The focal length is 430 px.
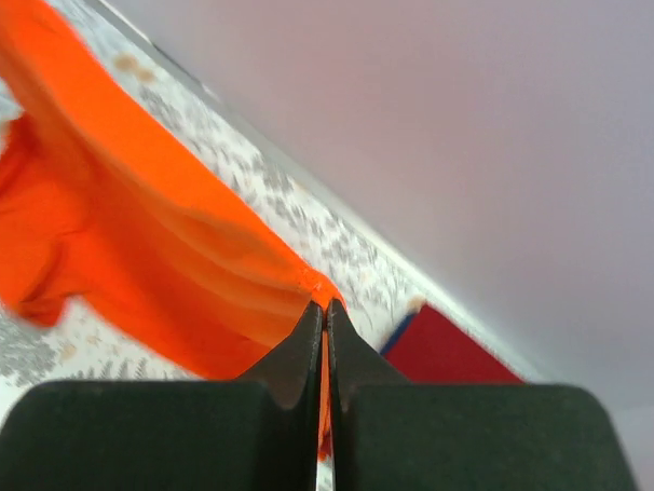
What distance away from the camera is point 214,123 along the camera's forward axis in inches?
26.86

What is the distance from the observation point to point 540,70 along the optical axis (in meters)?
0.369

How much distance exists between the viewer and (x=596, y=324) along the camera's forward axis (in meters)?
0.517

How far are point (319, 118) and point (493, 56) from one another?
0.853 feet

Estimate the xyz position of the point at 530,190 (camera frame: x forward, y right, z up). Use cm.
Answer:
(45.5, 21.9, 5.9)

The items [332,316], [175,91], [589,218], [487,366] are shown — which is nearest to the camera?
[332,316]

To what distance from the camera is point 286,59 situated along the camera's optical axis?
1.835 ft

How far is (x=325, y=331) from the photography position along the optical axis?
114 mm

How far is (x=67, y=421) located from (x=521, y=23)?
0.421 m

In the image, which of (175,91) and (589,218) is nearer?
(589,218)

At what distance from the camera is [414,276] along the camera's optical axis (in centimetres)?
63.9

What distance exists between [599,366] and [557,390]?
649 millimetres

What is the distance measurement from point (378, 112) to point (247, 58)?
222 mm

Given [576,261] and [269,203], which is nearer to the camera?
[576,261]

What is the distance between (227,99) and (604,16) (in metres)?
0.546

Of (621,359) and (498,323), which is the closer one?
(621,359)

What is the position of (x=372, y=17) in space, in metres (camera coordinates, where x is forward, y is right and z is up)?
(0.441, 0.048, 0.236)

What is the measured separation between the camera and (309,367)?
0.087 meters

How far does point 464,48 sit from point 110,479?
44.6cm

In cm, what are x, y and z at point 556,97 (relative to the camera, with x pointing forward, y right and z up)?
(37.6, 20.4, 13.2)

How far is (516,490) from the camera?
0.029 m

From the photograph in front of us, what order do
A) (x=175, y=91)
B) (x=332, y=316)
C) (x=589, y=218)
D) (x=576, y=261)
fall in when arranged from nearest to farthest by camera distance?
(x=332, y=316), (x=589, y=218), (x=576, y=261), (x=175, y=91)

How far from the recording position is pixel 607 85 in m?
0.343
